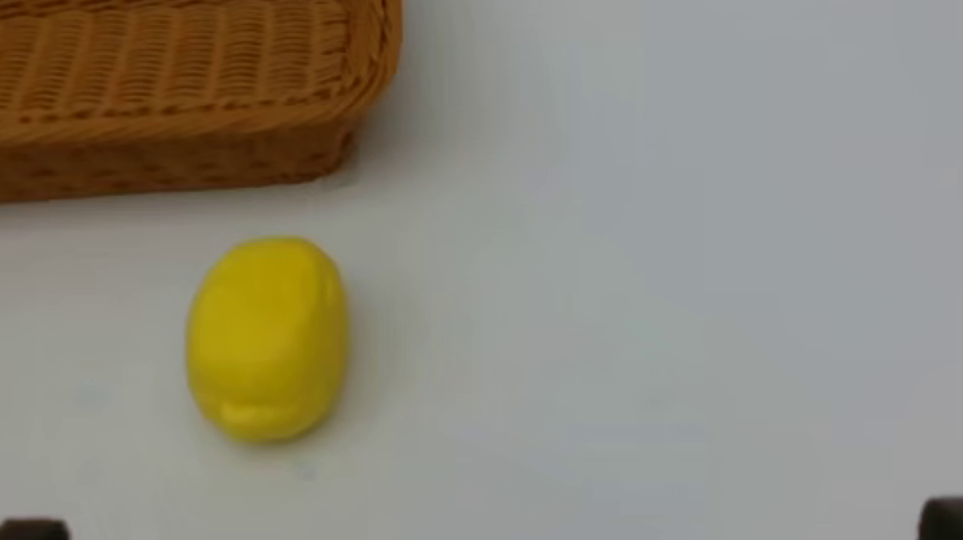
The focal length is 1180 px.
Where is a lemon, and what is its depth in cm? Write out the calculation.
Position in the image: (267, 329)
Opposite edges: (267, 239), (267, 439)
Span in pixels = 439 - 239 = 200 px
Real span ~ 7.7 cm
Distance = focal length * real span / span in pixels = 1180 * 7.7 / 200 = 45.4 cm
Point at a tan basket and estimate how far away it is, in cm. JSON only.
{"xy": [157, 38], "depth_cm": 63.9}
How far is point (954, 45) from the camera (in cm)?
58.5
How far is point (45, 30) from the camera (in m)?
0.65
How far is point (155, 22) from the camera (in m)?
0.65
